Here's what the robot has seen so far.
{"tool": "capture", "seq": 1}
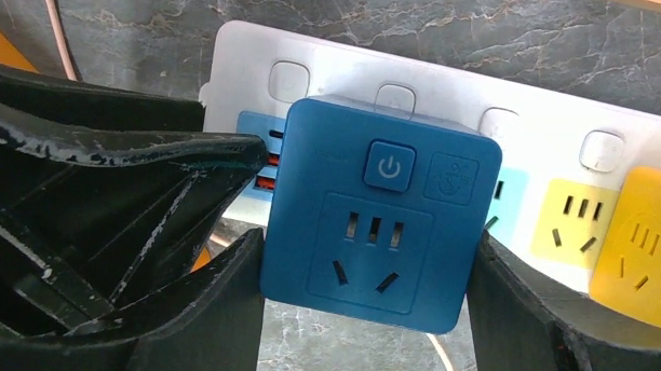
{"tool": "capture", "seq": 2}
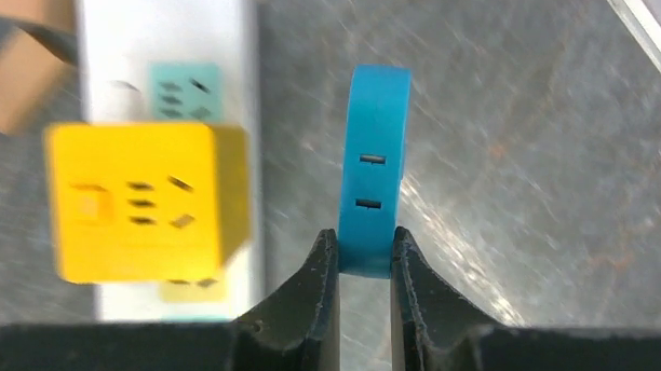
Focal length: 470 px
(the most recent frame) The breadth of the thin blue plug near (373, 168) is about 16 millimeters.
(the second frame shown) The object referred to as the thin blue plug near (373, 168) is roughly 60 millimeters long.
